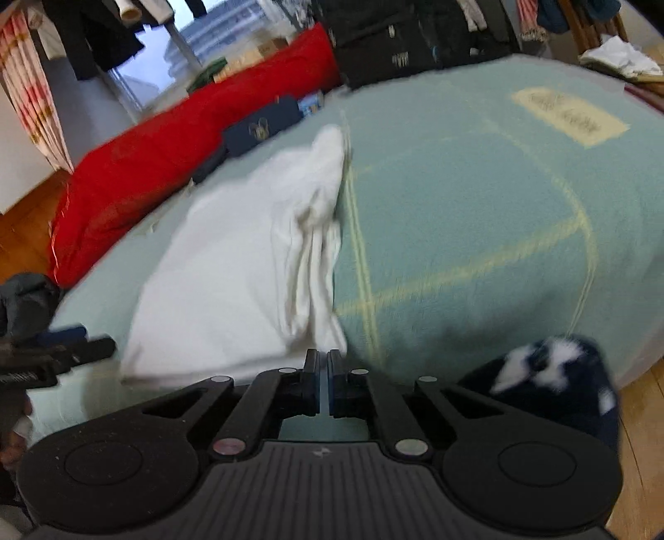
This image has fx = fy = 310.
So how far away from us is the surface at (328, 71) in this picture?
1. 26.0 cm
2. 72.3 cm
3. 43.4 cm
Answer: 2
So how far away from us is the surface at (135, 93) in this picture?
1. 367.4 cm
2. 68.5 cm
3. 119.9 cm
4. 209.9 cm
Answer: 4
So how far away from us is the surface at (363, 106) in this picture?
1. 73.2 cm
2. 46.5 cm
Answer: 2
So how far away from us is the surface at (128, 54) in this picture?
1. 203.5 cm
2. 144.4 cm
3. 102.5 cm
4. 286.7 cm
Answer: 2
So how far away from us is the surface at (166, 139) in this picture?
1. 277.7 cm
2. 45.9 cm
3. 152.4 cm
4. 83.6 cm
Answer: 4
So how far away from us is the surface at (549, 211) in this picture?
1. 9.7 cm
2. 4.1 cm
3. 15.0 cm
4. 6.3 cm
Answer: 3
